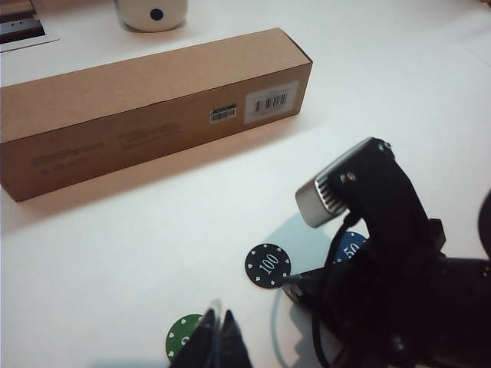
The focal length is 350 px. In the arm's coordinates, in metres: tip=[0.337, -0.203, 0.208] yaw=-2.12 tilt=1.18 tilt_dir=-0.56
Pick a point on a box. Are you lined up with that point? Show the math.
Box: at (146, 106)
Going straight down, the gripper lands: below the picture
Gap right in the picture ≈ -0.079 m
Gap up in the picture ≈ 0.200 m
Picture right, in the arm's axes = (cos(yaw), sin(yaw)) = (cos(-2.12), sin(-2.12)) = (-0.522, -0.853)
Picture up, in the arm's axes = (-sin(yaw), cos(yaw)) = (0.853, -0.522)
Move = gap right × picture right + gap up × picture up = -0.079 × (-0.522, -0.853) + 0.200 × (0.853, -0.522) = (0.212, -0.037) m
Target = tip + move = (0.337, -0.203) + (0.212, -0.037) = (0.549, -0.240) m
Length of the move = √(0.212² + (-0.037)²) = 0.215 m
Lined up (within 0.02 m)? 0.215 ≥ 0.02, so no
